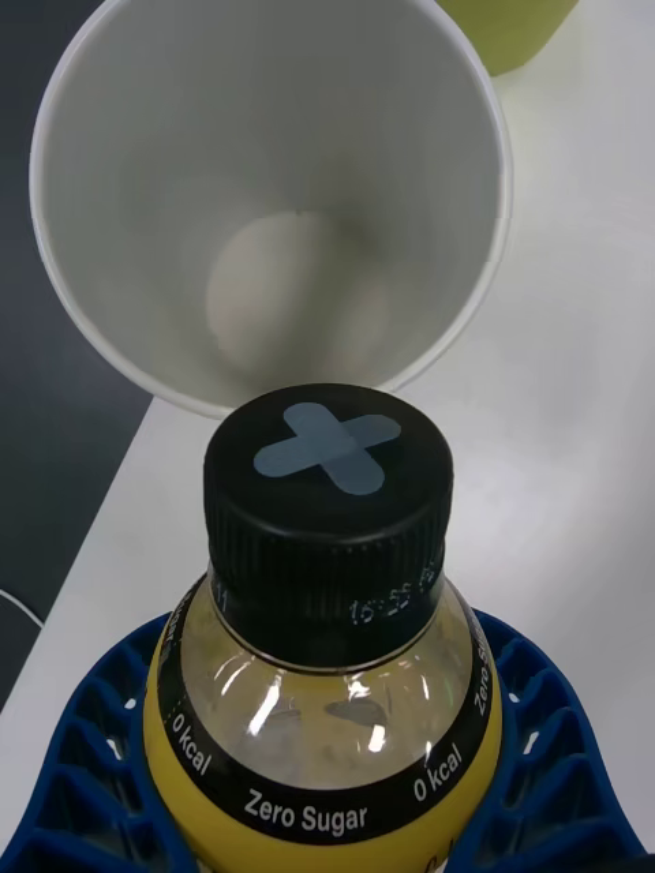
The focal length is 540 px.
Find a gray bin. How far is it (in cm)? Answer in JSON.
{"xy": [272, 206], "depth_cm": 44.1}
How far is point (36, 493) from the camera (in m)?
1.216
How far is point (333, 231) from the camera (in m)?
0.450
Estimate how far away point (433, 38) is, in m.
0.231
